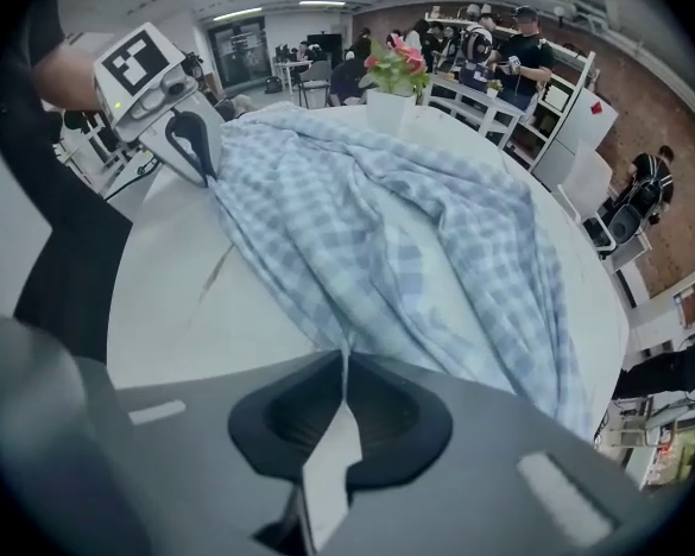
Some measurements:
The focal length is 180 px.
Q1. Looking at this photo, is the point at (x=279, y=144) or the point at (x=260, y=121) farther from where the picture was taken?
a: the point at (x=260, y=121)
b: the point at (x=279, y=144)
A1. a

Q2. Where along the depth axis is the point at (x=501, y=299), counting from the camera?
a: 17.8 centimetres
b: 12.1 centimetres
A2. b

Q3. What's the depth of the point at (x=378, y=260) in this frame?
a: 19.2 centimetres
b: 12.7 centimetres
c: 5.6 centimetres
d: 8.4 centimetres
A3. b

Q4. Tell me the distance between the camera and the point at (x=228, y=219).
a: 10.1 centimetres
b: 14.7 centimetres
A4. b

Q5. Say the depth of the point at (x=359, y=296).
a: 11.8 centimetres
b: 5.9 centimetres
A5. a

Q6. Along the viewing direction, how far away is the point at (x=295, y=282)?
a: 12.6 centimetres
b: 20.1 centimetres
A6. a

